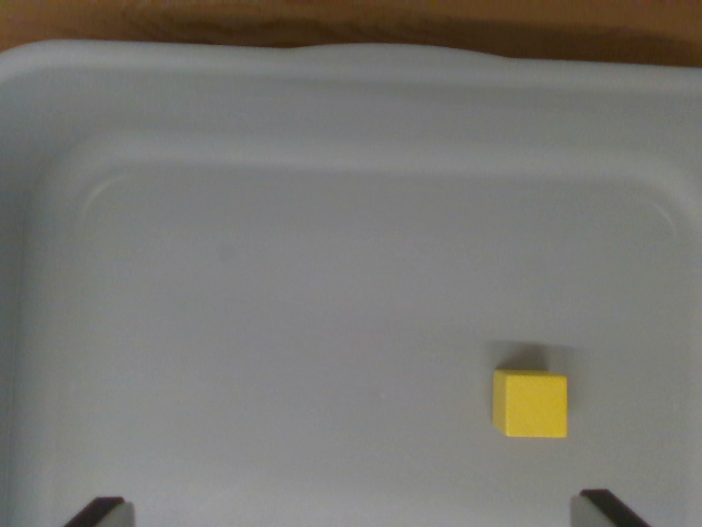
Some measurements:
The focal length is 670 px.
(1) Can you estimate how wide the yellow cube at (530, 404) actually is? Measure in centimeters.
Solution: 5.4 cm
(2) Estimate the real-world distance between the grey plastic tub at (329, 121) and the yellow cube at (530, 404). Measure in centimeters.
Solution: 26.2 cm
